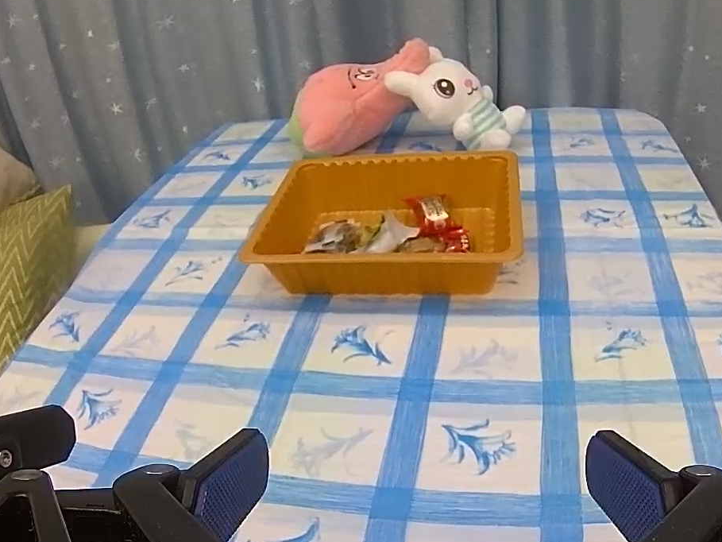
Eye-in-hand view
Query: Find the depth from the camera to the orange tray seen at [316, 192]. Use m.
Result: That's 0.709 metres.
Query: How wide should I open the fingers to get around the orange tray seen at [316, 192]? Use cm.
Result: That'd be about 26.9 centimetres.
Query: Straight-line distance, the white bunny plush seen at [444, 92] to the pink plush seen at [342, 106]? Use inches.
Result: 5.7 inches
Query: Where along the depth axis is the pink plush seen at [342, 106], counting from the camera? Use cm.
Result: The camera is 79.1 centimetres from the pink plush seen at [342, 106].
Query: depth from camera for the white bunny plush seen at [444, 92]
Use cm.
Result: Maybe 75.5 centimetres.
